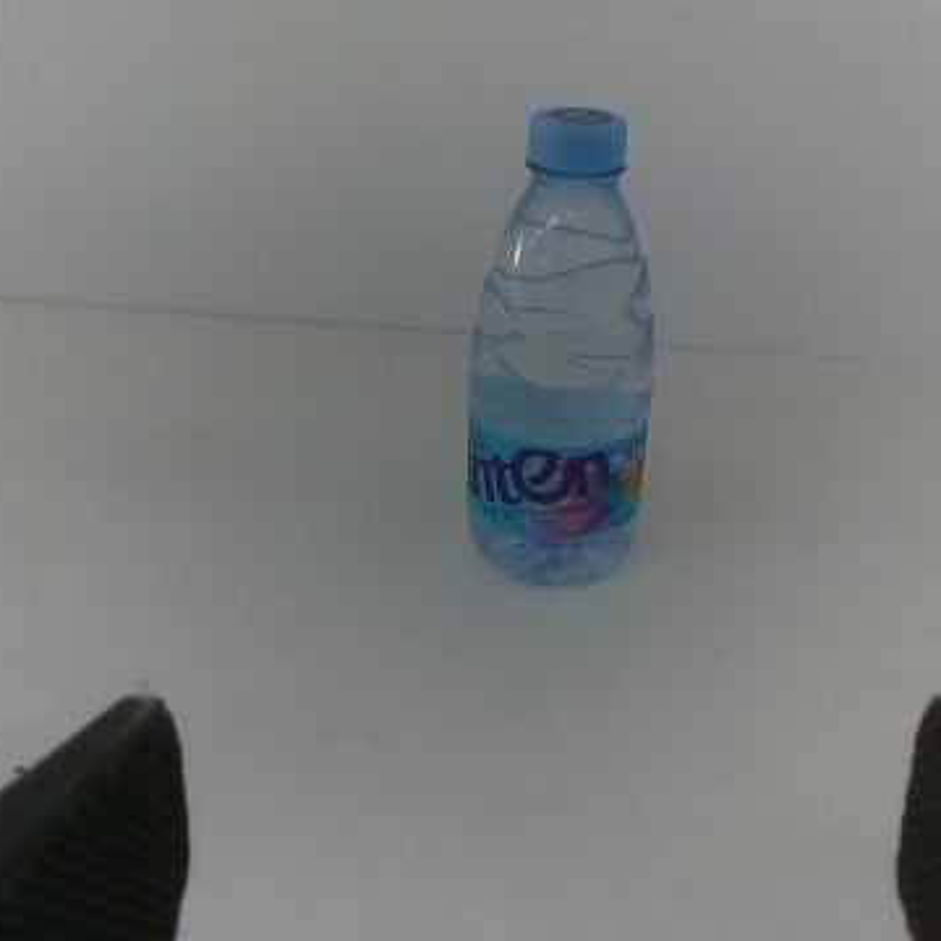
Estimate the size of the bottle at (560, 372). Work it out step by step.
Physical span ≈ 16.6 cm
Edge pixels: (548, 584), (575, 109)
Span in the image = √((575 − 548)² + (584 − 109)²) = 476 px
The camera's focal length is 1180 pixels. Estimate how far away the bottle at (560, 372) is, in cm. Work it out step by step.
Depth = focal length × physical span / span in the image = 1180 × 16.6 / 476 = 41.2 cm
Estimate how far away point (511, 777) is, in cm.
35.3
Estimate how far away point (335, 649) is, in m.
0.402
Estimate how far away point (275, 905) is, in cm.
30.8
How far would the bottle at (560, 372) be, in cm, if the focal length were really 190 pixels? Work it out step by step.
Depth = focal length × physical span / span in the image = 190 × 16.6 / 476 = 6.6 cm
